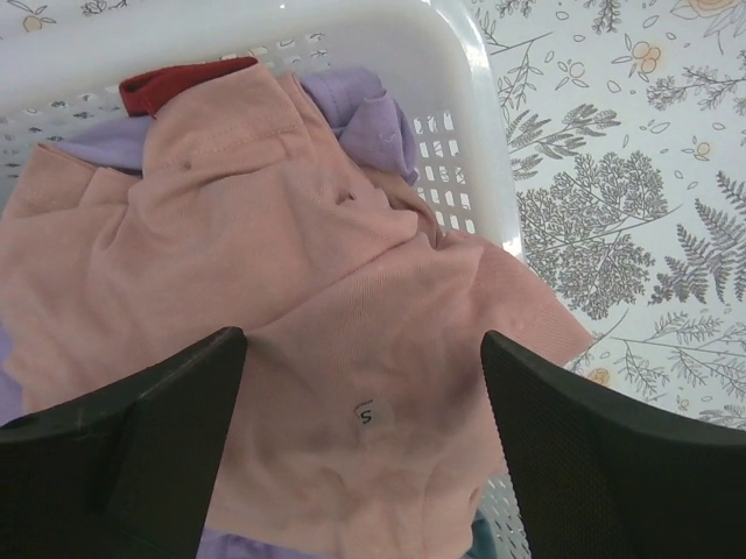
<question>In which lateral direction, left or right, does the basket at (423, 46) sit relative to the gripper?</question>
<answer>right</answer>
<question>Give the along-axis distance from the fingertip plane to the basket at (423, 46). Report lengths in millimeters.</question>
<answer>80</answer>
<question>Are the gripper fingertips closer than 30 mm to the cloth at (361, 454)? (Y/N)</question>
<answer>N</answer>
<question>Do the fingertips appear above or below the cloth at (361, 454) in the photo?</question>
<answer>above</answer>
